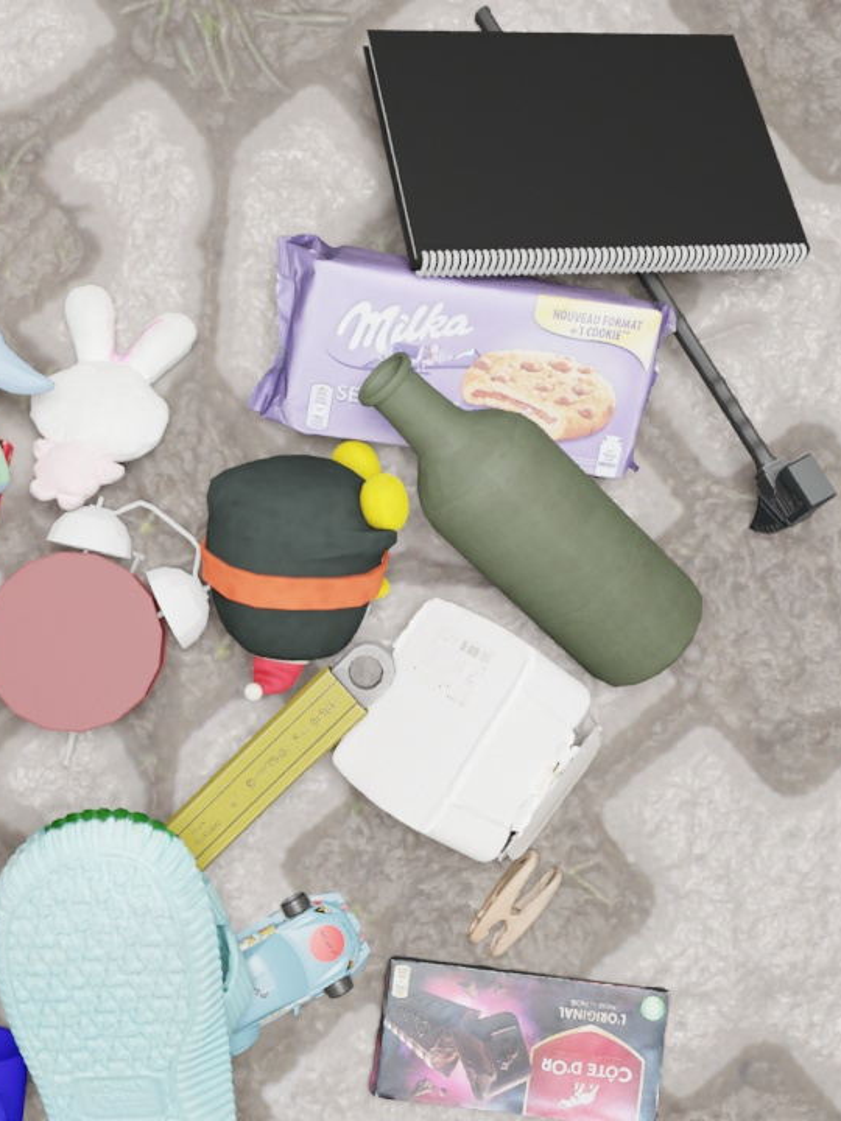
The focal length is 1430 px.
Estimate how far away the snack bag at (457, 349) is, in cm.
73.7
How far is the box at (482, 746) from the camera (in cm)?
73.7
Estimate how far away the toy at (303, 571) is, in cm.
73.0
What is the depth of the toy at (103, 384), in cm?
75.5
